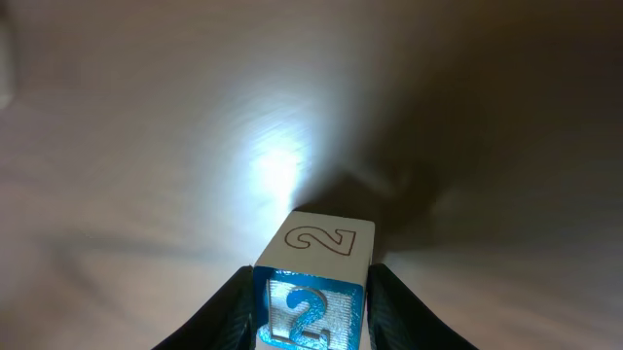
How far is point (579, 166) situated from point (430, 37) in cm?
5.0

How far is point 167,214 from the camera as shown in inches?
4.99

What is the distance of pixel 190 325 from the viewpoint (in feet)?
0.20

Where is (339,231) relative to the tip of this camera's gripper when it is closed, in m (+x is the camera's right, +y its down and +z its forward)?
(0.009, -0.017, 0.001)

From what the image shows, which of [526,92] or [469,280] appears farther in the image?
[469,280]

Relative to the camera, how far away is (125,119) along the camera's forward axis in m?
0.12

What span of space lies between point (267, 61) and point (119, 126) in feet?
0.21

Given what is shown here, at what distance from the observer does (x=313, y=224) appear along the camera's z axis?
0.328 feet

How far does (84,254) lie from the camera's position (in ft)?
0.50

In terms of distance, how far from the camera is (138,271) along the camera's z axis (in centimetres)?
14.6

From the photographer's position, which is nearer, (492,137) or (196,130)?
(492,137)

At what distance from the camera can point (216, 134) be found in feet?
0.35

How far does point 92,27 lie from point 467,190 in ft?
0.43

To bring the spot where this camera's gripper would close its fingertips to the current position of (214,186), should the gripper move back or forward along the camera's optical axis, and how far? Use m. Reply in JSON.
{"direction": "forward", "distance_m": 0.020}

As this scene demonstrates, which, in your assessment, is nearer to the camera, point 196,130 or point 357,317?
point 357,317

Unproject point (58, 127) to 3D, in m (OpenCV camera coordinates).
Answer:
(-0.101, -0.019, 0.126)

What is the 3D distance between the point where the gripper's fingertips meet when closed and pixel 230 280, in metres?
0.03

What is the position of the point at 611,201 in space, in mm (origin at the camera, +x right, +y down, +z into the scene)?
(78, 7, 81)

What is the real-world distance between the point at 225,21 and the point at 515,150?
8.8 centimetres

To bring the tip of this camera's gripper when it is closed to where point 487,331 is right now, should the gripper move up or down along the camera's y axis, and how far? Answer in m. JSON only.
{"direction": "down", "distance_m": 0.018}

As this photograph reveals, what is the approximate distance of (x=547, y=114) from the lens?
7.8cm

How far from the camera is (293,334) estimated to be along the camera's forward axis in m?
0.09

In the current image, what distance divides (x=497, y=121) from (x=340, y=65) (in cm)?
4.4

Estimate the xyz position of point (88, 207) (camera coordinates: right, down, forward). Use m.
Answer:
(-0.098, 0.015, 0.139)

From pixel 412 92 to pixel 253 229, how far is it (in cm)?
7.2
